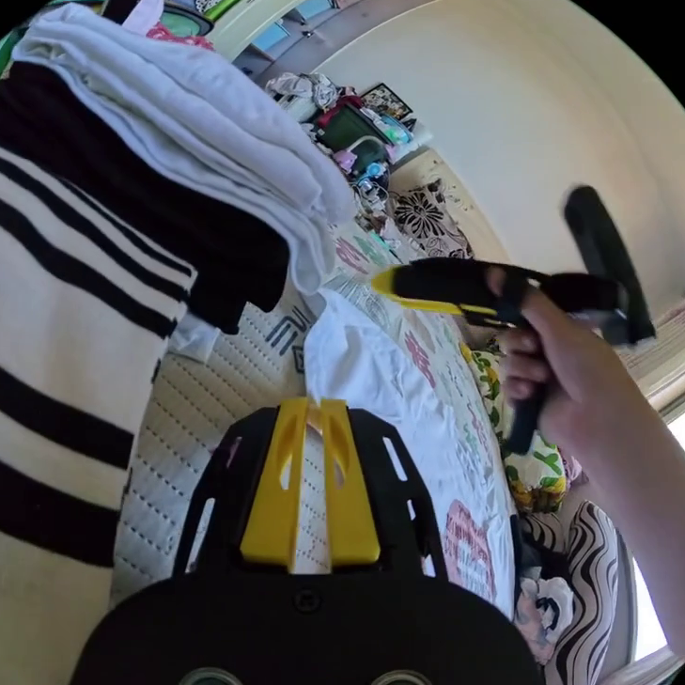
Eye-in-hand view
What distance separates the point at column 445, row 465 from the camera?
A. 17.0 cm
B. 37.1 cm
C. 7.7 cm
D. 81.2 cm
B. 37.1 cm
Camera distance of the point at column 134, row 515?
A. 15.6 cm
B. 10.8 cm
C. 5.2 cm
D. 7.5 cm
D. 7.5 cm
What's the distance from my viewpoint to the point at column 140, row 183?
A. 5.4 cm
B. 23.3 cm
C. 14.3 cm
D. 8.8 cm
D. 8.8 cm
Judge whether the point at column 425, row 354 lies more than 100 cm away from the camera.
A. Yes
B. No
B. No
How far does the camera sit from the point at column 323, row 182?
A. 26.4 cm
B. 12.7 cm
B. 12.7 cm
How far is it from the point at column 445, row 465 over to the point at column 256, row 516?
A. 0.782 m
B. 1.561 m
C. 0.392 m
C. 0.392 m
